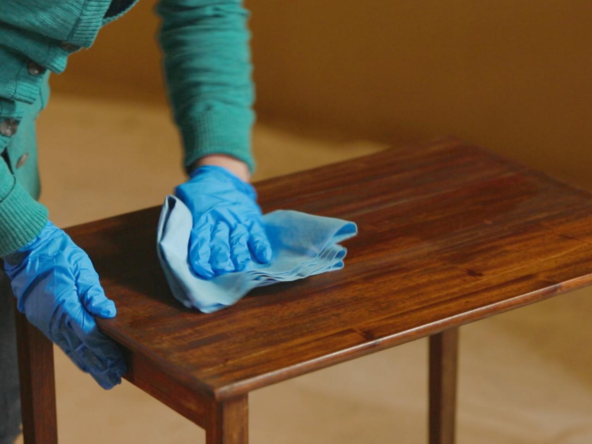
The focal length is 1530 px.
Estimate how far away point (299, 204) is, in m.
2.17
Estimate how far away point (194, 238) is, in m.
1.94
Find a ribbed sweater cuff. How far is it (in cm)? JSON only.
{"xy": [218, 135], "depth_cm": 217.0}
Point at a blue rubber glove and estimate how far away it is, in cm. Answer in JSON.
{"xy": [65, 301], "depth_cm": 186.0}
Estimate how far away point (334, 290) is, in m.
1.88
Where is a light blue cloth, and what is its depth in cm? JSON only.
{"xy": [286, 262], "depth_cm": 192.2}
